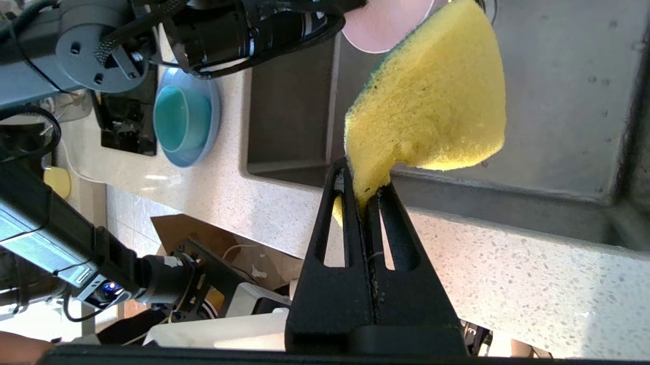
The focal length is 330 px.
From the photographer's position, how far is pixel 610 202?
399mm

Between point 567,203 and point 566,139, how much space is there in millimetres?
86

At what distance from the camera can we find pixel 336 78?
0.692 m

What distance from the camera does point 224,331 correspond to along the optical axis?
0.366 metres

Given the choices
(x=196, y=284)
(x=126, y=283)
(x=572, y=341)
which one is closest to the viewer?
(x=572, y=341)

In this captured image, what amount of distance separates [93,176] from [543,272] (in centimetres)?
106.6

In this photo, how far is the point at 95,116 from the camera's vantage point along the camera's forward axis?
88.4cm

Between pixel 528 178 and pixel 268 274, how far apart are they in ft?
5.086

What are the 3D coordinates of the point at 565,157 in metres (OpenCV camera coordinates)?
(0.324, -0.032, 0.432)

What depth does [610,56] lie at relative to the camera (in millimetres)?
405

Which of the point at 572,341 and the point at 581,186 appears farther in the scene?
the point at 581,186

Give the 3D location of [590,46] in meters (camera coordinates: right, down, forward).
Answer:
(0.346, -0.175, 0.418)

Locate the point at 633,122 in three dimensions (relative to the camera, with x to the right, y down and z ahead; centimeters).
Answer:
(37.2, -7.0, 38.7)

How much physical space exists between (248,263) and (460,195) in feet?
5.274

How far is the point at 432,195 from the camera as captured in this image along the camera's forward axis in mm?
438

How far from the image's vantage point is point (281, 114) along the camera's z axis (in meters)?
0.607

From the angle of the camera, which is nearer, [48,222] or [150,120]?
[48,222]

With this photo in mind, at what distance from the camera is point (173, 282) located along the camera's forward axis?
0.595m

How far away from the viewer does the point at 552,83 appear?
0.443m

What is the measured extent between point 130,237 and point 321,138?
2607mm

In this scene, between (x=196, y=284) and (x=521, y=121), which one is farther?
(x=196, y=284)

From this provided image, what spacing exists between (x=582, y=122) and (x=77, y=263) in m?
0.707

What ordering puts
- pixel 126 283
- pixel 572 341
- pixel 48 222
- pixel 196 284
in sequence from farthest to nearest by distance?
1. pixel 196 284
2. pixel 126 283
3. pixel 48 222
4. pixel 572 341
